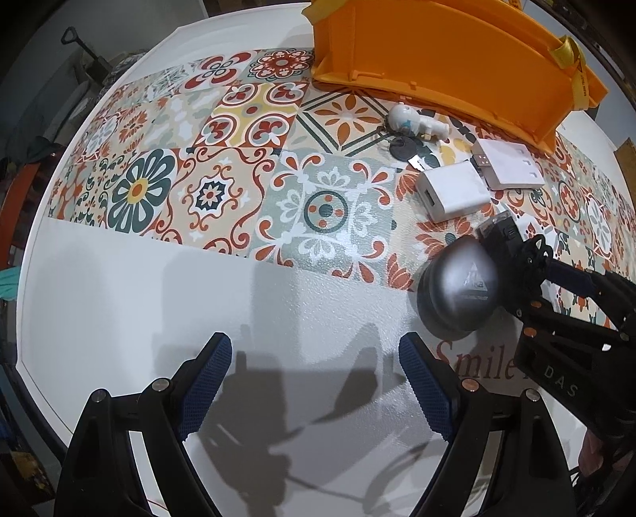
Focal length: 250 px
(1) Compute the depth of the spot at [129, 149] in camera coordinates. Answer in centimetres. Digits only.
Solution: 20.0
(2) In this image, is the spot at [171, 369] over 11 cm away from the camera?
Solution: yes
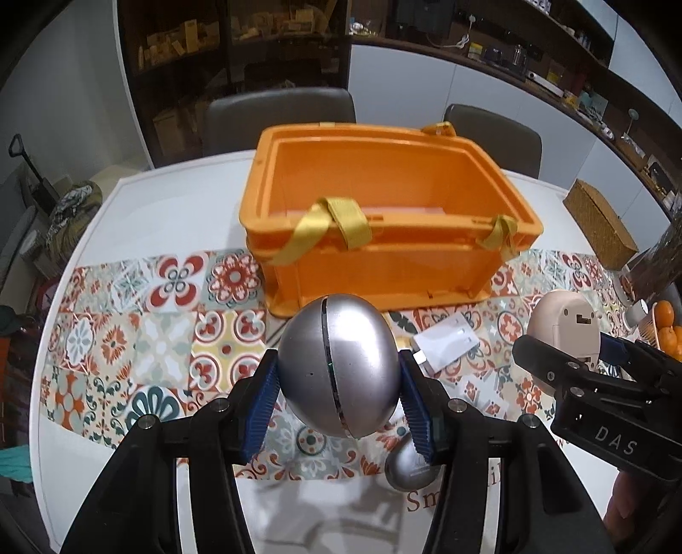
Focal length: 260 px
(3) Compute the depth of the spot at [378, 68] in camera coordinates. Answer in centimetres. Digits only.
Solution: 63.7
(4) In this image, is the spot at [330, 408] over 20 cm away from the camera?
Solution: no
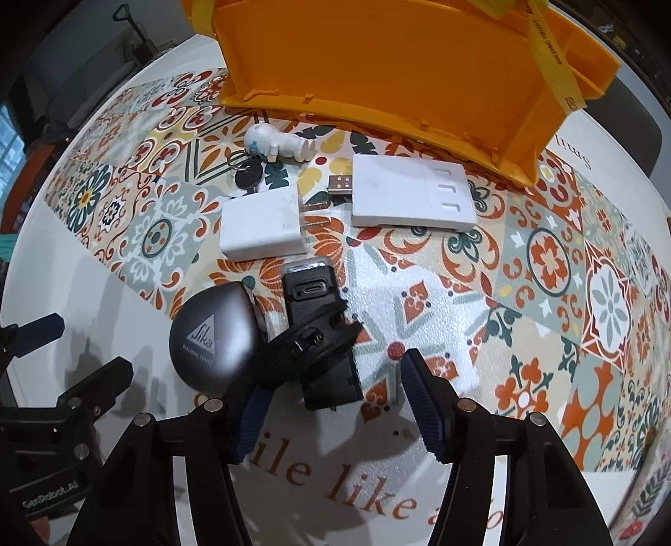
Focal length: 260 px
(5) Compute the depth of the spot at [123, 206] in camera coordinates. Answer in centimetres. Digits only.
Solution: 16.9
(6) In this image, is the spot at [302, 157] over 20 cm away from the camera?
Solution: no
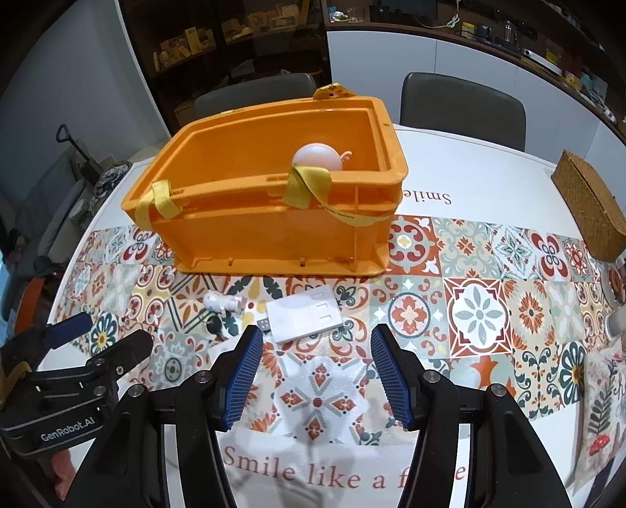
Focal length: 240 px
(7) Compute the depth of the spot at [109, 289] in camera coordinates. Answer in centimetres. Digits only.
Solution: 32.5
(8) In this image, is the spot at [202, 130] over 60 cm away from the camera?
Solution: no
